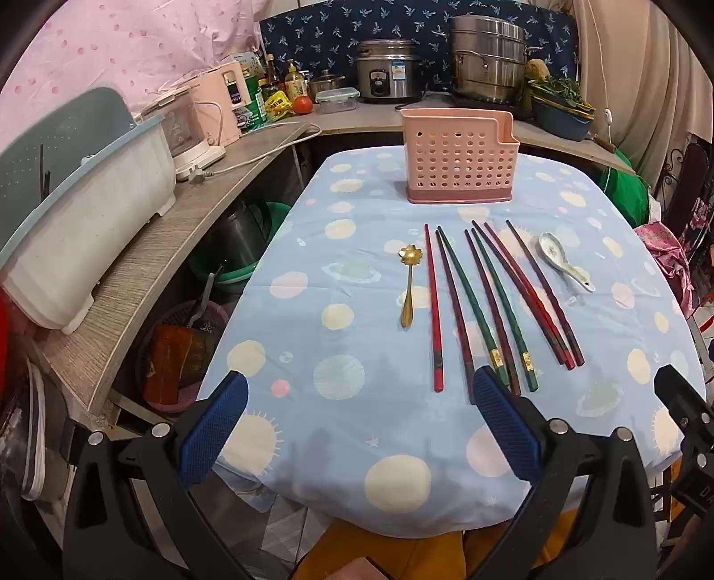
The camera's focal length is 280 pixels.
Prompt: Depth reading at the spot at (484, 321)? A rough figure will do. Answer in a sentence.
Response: The camera sees the spot at (484, 321) at a depth of 26 cm.

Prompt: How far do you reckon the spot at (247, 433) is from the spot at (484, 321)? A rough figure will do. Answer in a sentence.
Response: The actual distance between the spot at (247, 433) and the spot at (484, 321) is close to 26 cm.

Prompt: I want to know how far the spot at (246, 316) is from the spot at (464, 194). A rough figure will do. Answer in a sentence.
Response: The distance from the spot at (246, 316) to the spot at (464, 194) is 37 cm.

